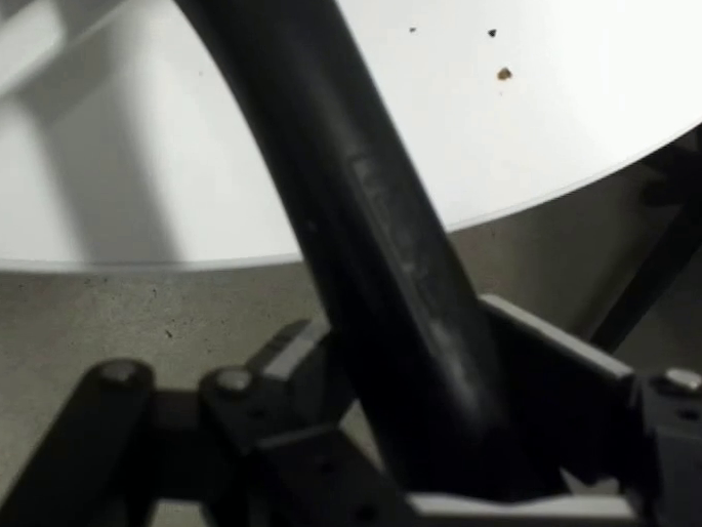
Prompt: What's the length of the vector from the long dark pan handle at 356,159 to the spot at pixel 560,298? Use m.
Response: 1.072

Prompt: distance from camera to the long dark pan handle at 356,159? Use m.
Response: 0.131

Prompt: Quick one: the spot at pixel 222,300 nearer the lens than the spot at pixel 638,37?
Response: no

